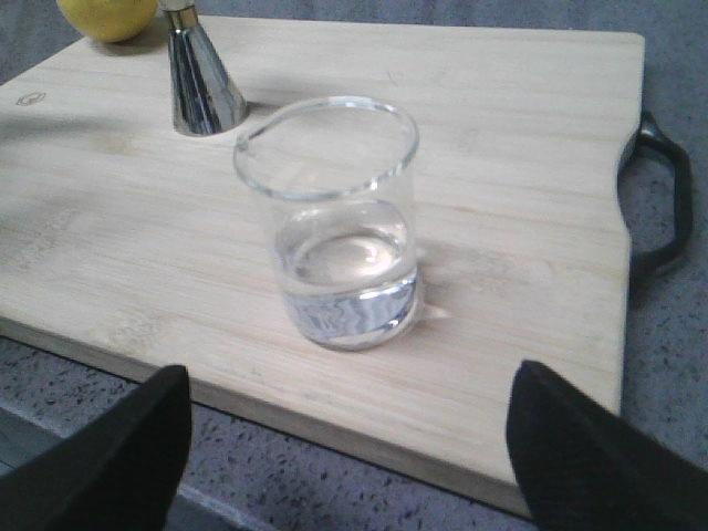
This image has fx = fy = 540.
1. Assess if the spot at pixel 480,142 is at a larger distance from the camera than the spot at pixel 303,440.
Yep
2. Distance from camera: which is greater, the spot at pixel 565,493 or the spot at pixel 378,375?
The spot at pixel 378,375
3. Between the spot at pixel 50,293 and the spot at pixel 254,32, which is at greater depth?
The spot at pixel 254,32
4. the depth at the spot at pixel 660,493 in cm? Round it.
About 7 cm
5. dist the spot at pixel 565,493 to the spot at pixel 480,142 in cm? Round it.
About 18 cm
